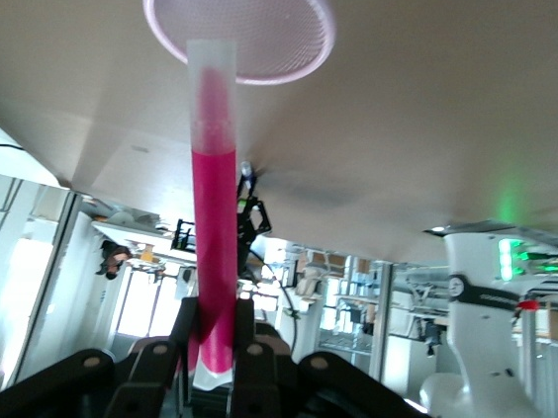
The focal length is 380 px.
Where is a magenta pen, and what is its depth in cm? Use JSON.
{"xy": [215, 240], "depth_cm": 13.2}
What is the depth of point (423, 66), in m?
0.32
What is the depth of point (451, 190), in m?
0.59
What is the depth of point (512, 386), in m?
0.73
